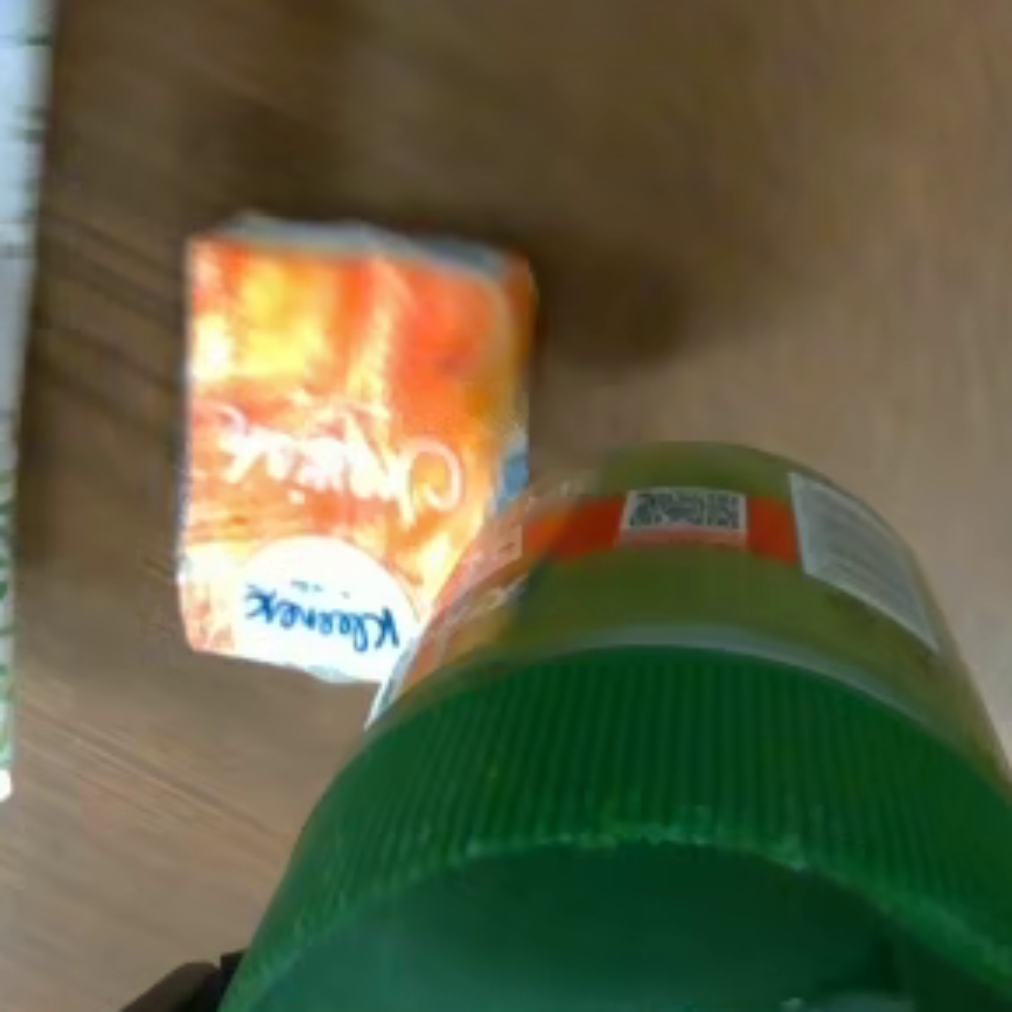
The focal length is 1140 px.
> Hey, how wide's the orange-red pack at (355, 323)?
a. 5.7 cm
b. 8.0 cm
a
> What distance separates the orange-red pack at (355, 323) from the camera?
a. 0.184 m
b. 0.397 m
a
